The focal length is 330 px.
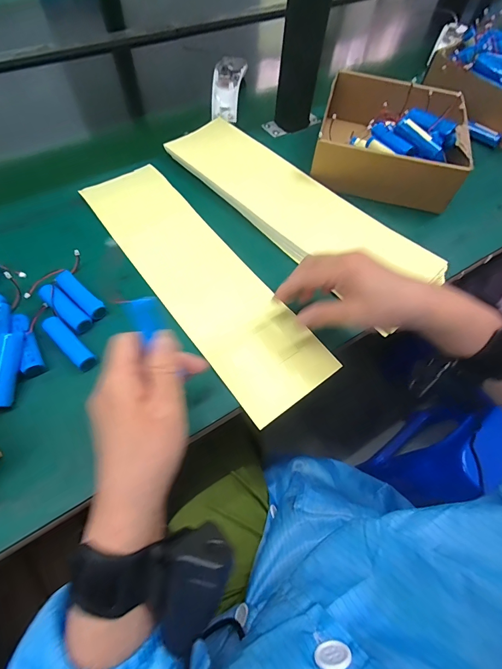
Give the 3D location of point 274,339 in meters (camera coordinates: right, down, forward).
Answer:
(0.025, 0.005, 0.358)

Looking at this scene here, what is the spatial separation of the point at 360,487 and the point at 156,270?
1.519 ft

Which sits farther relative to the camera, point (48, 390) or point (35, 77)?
point (35, 77)

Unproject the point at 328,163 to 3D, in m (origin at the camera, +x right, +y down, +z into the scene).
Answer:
(0.104, -0.230, 0.450)

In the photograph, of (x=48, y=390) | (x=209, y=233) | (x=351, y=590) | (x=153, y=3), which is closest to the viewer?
(x=351, y=590)

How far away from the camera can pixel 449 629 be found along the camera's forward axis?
7.48 inches

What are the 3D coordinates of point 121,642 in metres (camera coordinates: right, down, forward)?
(-0.078, 0.186, 0.202)

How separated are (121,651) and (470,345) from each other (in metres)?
0.32

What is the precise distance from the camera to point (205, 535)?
0.673 feet

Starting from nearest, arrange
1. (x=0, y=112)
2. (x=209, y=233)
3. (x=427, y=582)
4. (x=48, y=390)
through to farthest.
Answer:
1. (x=427, y=582)
2. (x=48, y=390)
3. (x=209, y=233)
4. (x=0, y=112)

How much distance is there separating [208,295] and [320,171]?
0.805 ft

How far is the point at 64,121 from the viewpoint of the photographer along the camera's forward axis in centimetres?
149.9

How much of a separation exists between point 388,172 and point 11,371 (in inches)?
18.92

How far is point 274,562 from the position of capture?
14.79 inches

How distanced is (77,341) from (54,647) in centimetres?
23.5

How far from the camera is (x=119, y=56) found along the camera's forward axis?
1.10 metres

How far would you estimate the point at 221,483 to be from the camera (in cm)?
43.1

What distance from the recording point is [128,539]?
19.3cm

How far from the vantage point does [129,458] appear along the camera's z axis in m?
0.20

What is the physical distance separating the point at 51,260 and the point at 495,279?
853 millimetres

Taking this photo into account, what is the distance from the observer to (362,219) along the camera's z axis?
0.44 m

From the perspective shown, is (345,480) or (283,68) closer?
(283,68)

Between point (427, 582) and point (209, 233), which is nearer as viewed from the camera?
point (427, 582)
